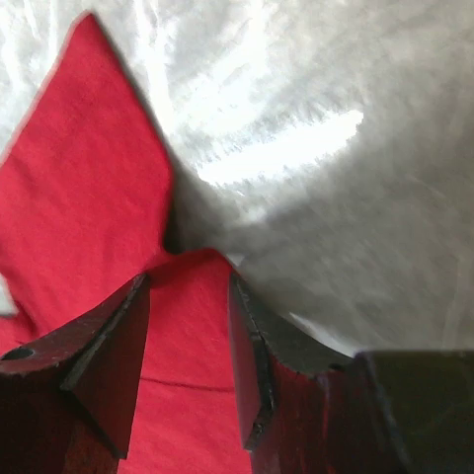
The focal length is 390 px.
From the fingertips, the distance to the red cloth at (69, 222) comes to 3.4 in.
